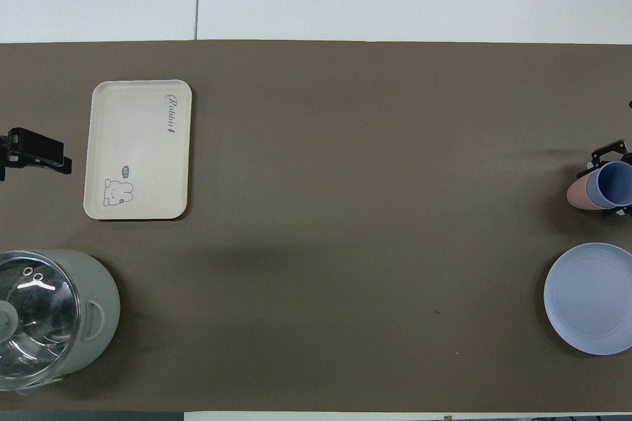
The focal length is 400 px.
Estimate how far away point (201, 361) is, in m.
0.817
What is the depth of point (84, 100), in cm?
88.4
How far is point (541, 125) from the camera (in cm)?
88.2
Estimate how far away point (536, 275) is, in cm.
84.3
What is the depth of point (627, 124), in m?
0.880
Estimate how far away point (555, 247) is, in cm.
84.6
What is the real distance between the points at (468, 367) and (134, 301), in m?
0.706
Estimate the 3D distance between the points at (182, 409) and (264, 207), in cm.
43.9
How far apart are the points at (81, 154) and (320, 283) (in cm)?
59.1
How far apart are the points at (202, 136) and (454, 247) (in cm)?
59.7
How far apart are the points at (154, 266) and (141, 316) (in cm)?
10.4
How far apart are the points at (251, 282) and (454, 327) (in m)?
0.436
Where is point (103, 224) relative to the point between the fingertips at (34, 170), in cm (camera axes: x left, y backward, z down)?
11.3, -31.7, 8.2
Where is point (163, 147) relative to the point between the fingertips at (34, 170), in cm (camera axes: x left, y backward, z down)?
-0.3, -33.9, -8.5
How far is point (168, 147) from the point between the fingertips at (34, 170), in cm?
35.0
